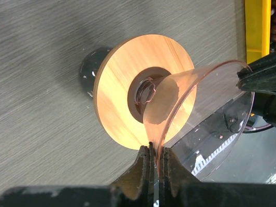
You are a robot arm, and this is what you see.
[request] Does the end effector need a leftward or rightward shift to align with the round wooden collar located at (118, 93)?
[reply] left
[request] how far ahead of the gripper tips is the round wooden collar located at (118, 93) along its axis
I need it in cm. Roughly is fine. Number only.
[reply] 6
